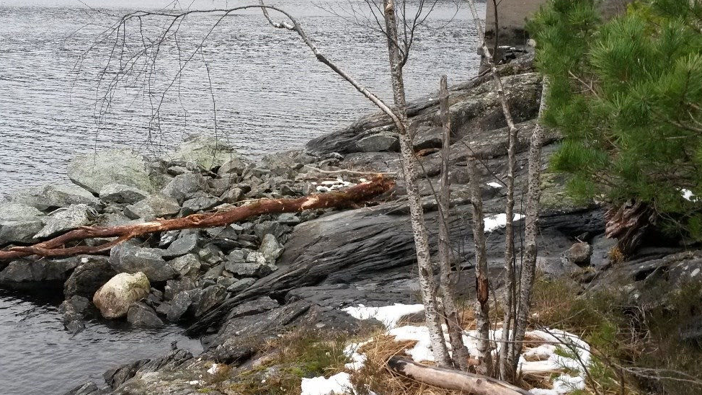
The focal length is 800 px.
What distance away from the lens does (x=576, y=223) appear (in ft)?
40.4

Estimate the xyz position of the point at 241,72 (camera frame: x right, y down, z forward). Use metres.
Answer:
(-5.58, -6.34, 40.38)

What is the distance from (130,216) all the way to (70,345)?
5069mm

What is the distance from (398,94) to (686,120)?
2.72 m

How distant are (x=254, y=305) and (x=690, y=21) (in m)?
8.77

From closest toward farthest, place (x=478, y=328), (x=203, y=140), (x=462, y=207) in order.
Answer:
(x=478, y=328) → (x=462, y=207) → (x=203, y=140)

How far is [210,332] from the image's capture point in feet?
41.7

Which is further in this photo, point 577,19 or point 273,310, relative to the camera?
point 273,310

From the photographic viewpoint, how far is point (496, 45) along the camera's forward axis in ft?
22.3

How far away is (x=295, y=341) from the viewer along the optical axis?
8.46 m

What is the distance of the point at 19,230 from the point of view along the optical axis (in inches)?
649

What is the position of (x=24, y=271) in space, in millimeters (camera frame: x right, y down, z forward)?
(-6460, 1460, 15558)

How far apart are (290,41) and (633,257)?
152 feet

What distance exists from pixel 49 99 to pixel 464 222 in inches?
1003

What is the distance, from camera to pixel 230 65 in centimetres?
4251

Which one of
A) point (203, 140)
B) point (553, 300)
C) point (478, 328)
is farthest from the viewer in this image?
point (203, 140)

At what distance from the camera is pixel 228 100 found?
3357 centimetres

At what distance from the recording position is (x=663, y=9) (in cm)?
514

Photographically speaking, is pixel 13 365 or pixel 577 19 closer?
pixel 577 19

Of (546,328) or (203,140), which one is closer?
(546,328)

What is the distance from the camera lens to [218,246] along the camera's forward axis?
51.0 ft

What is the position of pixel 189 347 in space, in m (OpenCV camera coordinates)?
(-2.51, 2.34, 12.35)

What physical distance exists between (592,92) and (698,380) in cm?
201
